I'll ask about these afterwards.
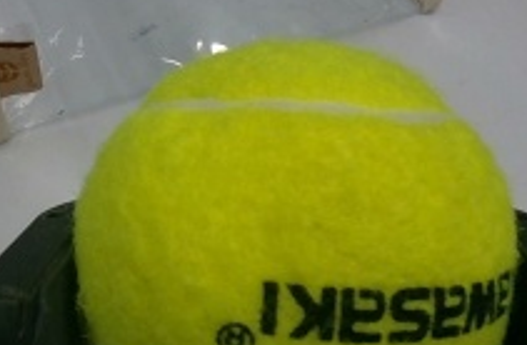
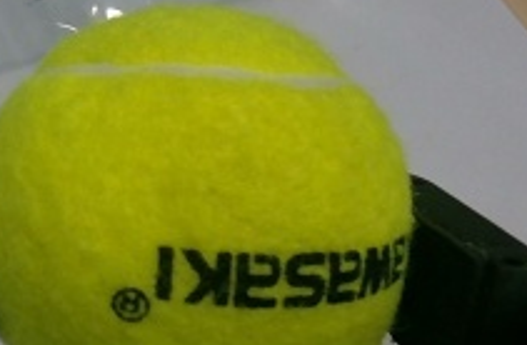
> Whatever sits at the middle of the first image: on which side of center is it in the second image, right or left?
left
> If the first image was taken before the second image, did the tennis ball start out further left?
no
